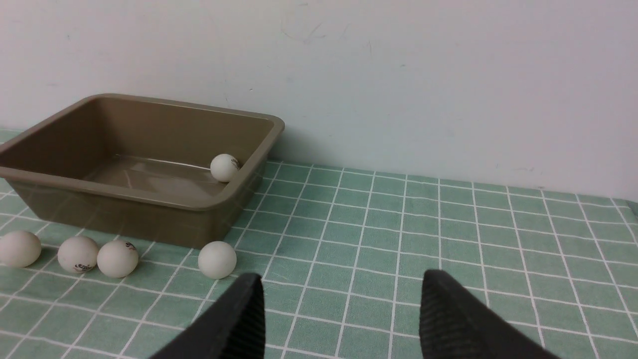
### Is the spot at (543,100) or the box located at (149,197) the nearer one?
box located at (149,197)

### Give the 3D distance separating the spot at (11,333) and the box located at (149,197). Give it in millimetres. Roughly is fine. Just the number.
178

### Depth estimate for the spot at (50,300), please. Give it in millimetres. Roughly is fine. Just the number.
464

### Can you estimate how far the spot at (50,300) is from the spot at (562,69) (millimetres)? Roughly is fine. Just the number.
636

